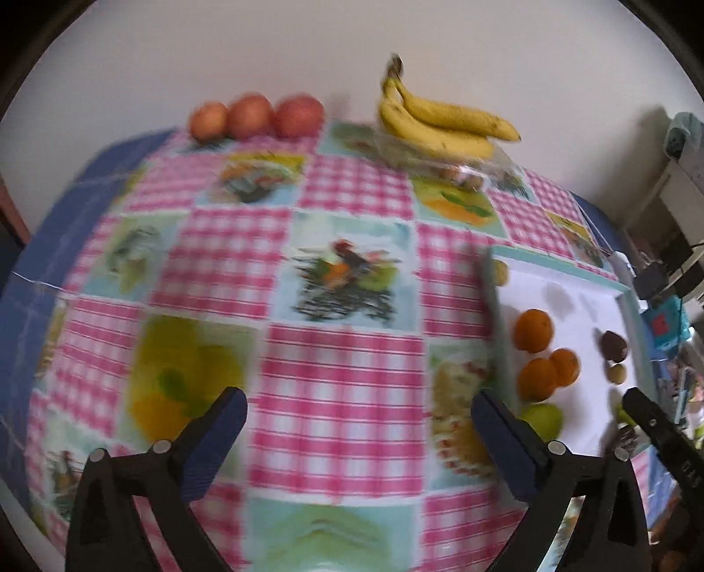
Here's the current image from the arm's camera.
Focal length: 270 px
point (195, 187) depth value: 26.7 cm
depth reading for the table @ (308, 352): 19.8 cm
depth to point (364, 110): 37.2 cm
